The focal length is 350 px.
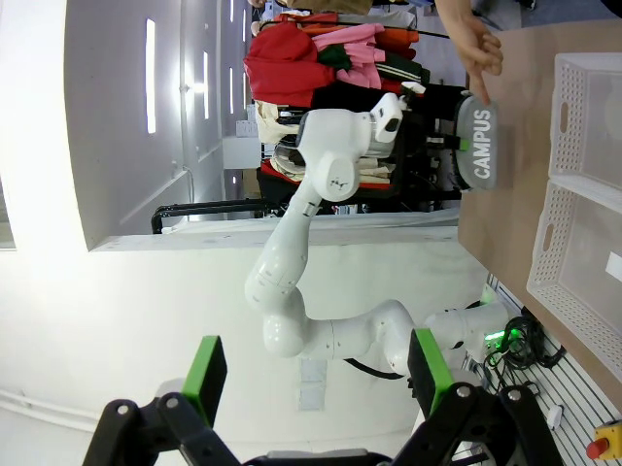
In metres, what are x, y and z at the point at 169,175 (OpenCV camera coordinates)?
(-1.487, -0.665, 3.362)

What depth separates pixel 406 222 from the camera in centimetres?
226.0

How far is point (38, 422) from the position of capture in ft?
6.564

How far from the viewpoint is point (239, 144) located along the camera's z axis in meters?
5.820

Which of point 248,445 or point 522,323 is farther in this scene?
point 248,445

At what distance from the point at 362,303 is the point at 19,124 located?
2328mm

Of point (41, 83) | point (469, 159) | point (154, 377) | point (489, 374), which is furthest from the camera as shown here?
point (154, 377)

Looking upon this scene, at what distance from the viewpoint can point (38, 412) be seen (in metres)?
2.030

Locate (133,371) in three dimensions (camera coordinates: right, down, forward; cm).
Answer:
(-124.0, 89.9, 207.9)

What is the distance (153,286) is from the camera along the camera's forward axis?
1886 mm

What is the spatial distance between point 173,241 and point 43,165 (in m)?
0.936

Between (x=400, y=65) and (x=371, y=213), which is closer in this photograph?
(x=400, y=65)

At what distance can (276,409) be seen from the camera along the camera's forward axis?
7.430ft

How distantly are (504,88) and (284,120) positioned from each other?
1.244 meters

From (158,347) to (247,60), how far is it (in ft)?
5.841

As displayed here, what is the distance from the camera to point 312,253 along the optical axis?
1.938 metres

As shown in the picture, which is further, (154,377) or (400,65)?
(154,377)

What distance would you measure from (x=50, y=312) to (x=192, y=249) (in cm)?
122.5

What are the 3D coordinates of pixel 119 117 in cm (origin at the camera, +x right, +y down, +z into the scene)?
(-139.5, -87.1, 214.0)

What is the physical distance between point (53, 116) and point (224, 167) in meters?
4.449

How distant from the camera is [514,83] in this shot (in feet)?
2.064

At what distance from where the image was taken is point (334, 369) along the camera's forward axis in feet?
7.077

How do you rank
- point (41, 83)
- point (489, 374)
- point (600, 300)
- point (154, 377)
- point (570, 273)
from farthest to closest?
point (154, 377)
point (41, 83)
point (489, 374)
point (570, 273)
point (600, 300)
